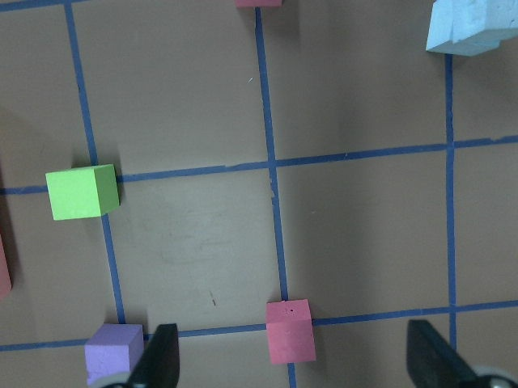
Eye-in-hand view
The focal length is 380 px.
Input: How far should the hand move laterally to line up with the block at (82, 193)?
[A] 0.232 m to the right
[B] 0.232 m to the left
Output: [B]
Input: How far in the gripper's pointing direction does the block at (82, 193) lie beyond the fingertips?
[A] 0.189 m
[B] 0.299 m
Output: [B]
